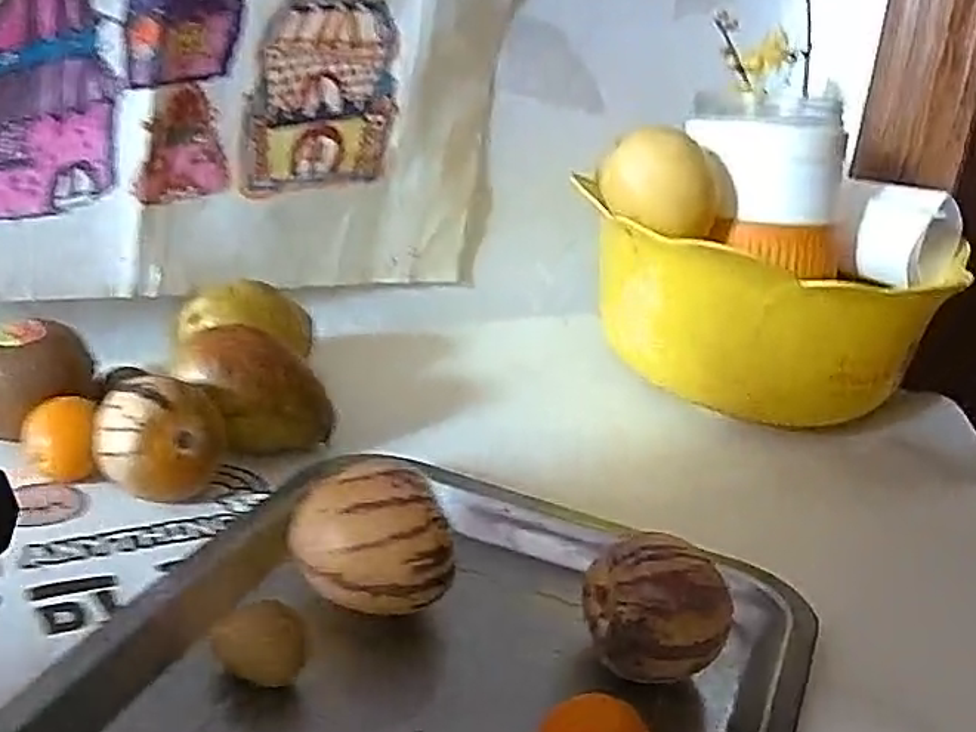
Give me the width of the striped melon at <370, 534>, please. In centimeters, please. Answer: Just about 4.9 cm.
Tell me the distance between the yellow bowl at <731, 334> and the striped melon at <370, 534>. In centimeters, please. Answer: Straight line: 23.7 cm.
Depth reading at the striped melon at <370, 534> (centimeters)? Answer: The depth is 35.1 cm.
